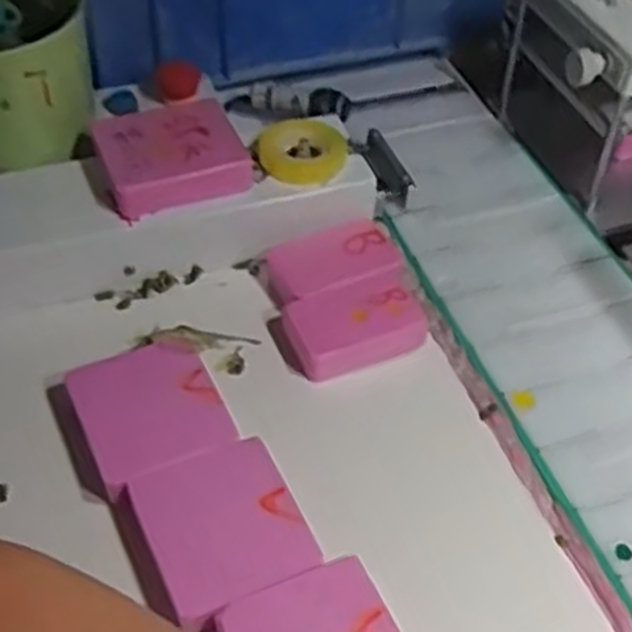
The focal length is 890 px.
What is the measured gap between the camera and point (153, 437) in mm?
435

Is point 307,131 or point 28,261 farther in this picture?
point 307,131

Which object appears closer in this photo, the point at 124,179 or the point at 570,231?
the point at 124,179

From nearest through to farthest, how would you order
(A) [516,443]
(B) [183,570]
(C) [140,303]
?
(B) [183,570] < (A) [516,443] < (C) [140,303]

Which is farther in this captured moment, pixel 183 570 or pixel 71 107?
pixel 71 107

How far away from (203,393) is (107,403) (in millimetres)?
50

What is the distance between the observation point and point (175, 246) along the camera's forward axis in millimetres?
521

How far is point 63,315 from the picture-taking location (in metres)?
0.521

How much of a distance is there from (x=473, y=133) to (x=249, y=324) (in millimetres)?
237

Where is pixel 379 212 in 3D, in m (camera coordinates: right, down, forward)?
(0.040, -0.063, 0.566)

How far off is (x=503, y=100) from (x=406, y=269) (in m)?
0.199

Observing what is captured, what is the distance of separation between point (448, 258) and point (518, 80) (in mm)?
199

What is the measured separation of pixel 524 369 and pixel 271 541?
17.6 centimetres

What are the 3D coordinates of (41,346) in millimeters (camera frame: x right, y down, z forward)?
(-158, 18, 517)

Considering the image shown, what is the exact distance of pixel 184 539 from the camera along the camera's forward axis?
1.299 ft

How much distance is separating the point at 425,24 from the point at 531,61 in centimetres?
10.8

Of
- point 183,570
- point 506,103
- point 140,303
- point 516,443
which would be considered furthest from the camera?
point 506,103

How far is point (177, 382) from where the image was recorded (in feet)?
1.508

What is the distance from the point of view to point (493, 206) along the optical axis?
580 mm

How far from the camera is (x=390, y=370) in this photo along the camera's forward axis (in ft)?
1.613

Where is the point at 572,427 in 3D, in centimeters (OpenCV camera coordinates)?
(13.1, 5.7, 45.4)

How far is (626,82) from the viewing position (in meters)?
0.523

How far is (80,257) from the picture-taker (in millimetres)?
504
